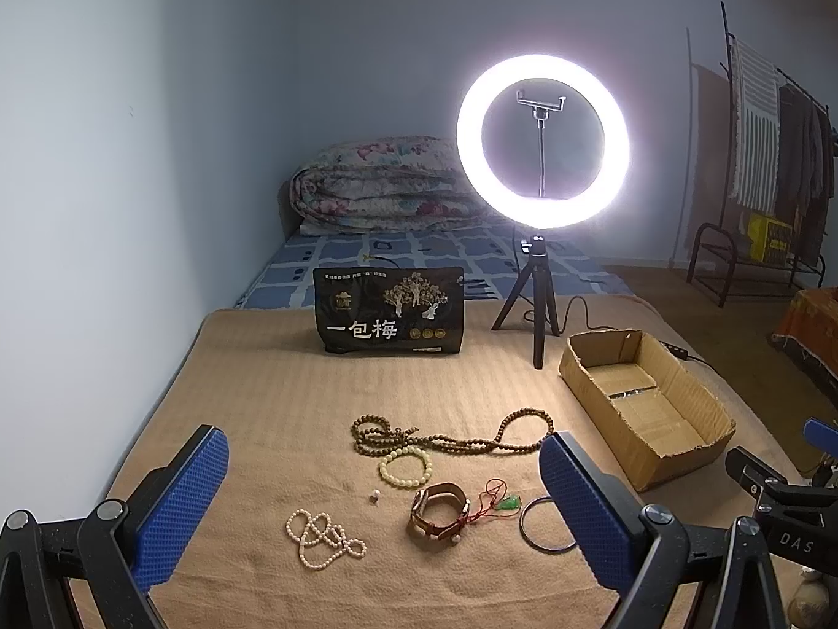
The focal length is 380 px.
<question>how far away is the black printed bag at column 363, row 306 from the camera in this shot
Answer in cm. Format: JSON</question>
<answer>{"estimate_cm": 59.5}</answer>
<question>How far off is the black printed bag at column 363, row 306 from the tan blanket at column 476, row 628 in cm? Format: JSON</question>
<answer>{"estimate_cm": 47.1}</answer>
<question>The black printed bag at column 363, row 306 width in cm? Format: JSON</question>
<answer>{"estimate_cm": 13.0}</answer>
<question>From end to end, how long is the black printed bag at column 363, row 306 in cm? Format: JSON</question>
<answer>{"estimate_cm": 23.5}</answer>
